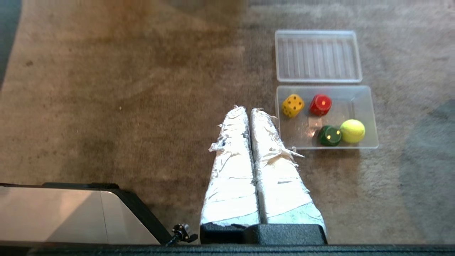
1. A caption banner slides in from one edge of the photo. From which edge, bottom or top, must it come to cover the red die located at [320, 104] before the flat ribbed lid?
bottom
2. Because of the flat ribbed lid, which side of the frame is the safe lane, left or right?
left
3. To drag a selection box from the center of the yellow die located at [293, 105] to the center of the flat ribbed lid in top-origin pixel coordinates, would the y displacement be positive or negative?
negative
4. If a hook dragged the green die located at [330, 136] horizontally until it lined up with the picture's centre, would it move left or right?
left
